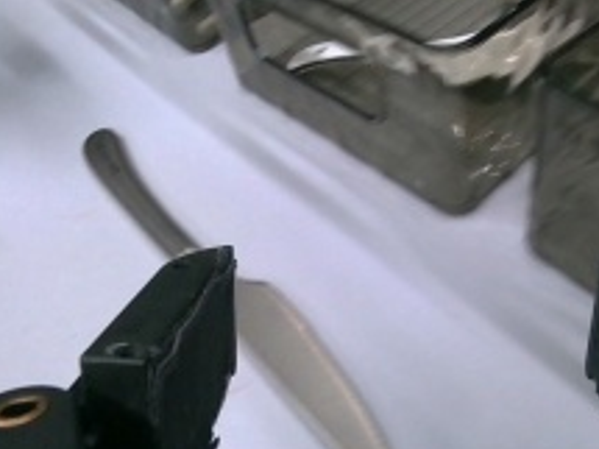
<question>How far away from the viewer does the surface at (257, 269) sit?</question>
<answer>23.6 cm</answer>
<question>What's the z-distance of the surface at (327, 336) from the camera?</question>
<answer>21.0 cm</answer>
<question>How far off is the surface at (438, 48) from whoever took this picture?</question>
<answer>17.6 cm</answer>
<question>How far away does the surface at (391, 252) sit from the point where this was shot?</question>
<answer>22.7 cm</answer>
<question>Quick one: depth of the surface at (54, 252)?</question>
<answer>26.8 cm</answer>
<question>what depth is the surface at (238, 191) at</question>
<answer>26.7 cm</answer>
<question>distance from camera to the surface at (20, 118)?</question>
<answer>34.1 cm</answer>
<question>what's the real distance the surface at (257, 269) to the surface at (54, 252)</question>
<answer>9.4 cm</answer>
